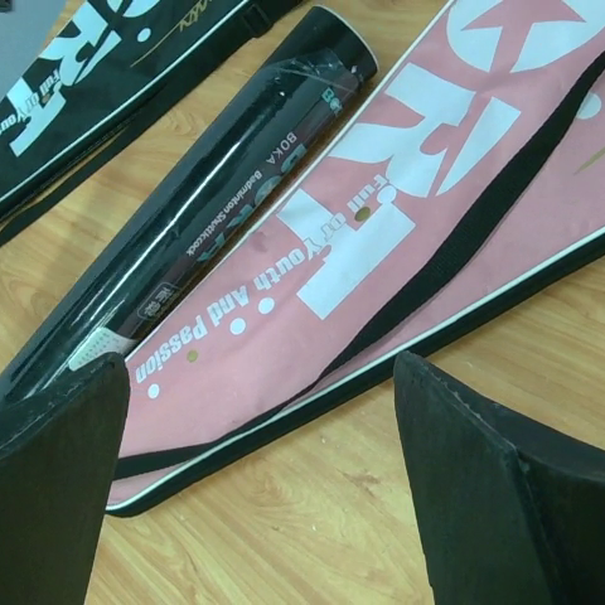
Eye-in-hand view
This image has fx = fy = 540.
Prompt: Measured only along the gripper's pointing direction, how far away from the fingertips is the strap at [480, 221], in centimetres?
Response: 15.7 cm from the fingertips.

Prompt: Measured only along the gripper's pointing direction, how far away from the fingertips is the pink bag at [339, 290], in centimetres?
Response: 14.3 cm from the fingertips.

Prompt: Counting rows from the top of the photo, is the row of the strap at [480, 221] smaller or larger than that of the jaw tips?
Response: The row number is smaller for the strap at [480, 221].

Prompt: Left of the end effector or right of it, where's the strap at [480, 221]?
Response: The answer is right.

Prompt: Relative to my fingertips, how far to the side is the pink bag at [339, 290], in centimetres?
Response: Something like 5.5 cm right.

